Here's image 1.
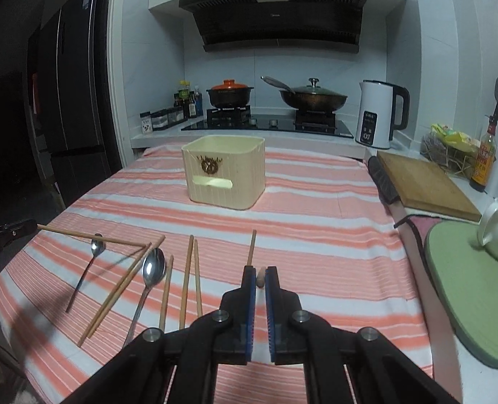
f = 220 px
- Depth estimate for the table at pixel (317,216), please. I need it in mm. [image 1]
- 427 millimeters
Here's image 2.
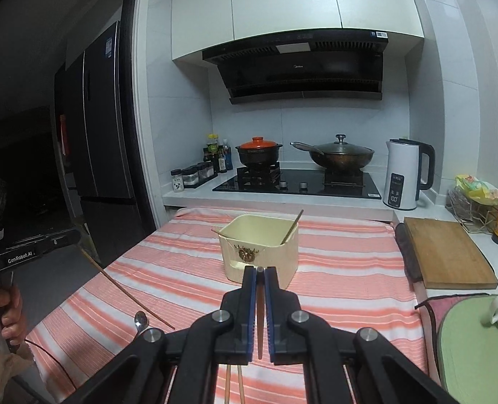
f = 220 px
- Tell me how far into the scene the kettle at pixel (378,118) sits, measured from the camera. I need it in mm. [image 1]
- 624 millimeters
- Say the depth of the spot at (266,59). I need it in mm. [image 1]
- 1121 millimeters
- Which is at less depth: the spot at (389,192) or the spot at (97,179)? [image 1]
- The spot at (389,192)
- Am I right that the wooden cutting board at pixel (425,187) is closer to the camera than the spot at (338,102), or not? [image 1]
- Yep
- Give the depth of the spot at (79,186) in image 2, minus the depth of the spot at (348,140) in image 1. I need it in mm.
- 599 millimeters
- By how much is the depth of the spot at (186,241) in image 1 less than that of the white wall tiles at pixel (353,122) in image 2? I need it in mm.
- 742 millimeters
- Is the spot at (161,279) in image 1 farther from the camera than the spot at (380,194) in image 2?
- Nope
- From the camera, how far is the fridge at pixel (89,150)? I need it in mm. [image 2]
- 1152 millimeters
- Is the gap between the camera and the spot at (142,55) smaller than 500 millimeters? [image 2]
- Nope
